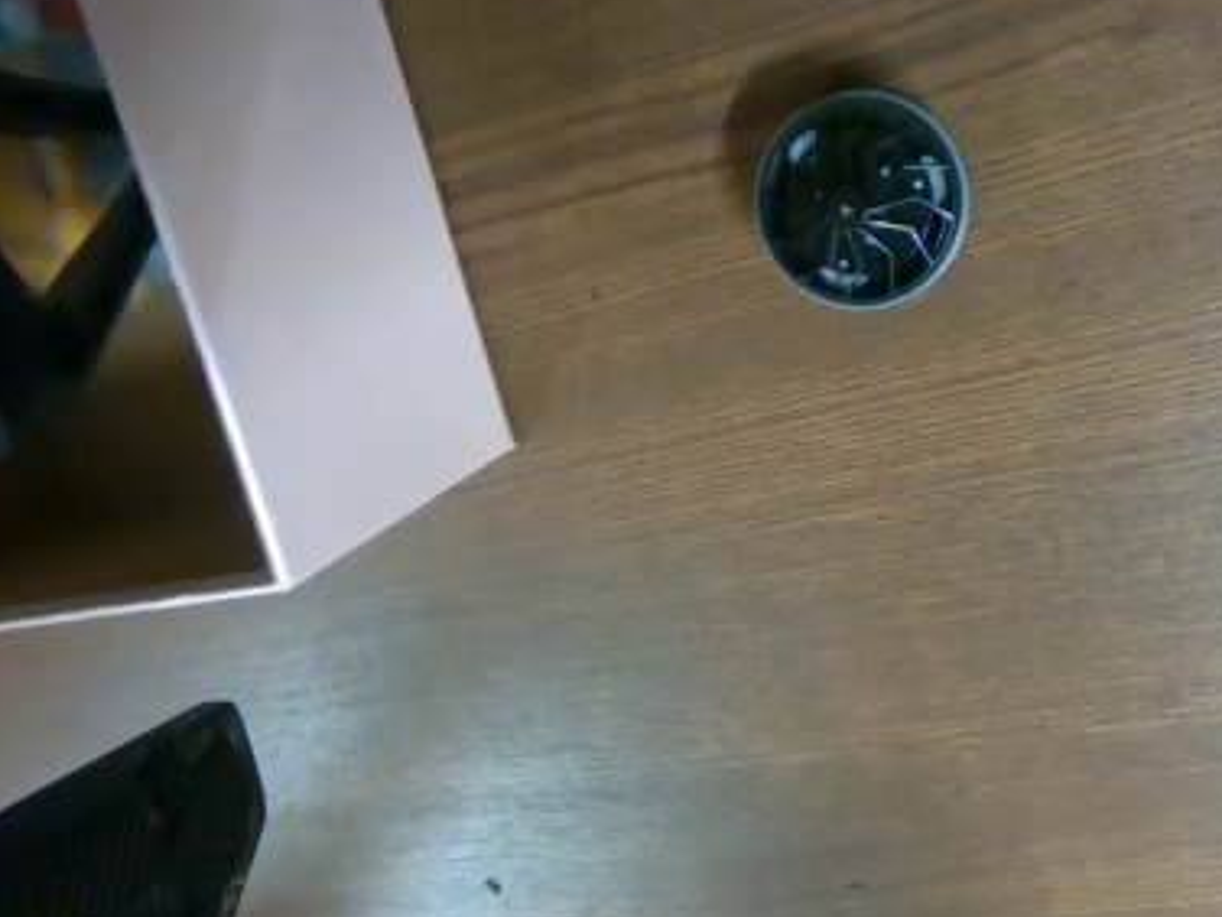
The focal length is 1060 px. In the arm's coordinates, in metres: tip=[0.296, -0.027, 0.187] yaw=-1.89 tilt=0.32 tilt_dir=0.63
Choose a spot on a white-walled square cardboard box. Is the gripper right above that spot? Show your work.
White-walled square cardboard box: at (287, 411)
Spot straight below the gripper: (962, 329)
Offset right in the image ≈ -0.149 m
Offset up in the image ≈ -0.012 m
Image right, in the arm's axes = (cos(yaw), sin(yaw)) = (cos(-1.89), sin(-1.89)) = (-0.314, -0.949)
Image up, in the arm's axes = (-sin(yaw), cos(yaw)) = (0.949, -0.314)
Move = offset right × image right + offset up × image up = -0.149 × (-0.314, -0.949) + (-0.012) × (0.949, -0.314) = (0.035, 0.145) m
Target = tip + move = (0.296, -0.027) + (0.035, 0.145) = (0.331, 0.118) m
Length of the move = √(0.035² + 0.145²) = 0.149 m
Lined up (within 0.02 m)? 0.149 ≥ 0.02, so no
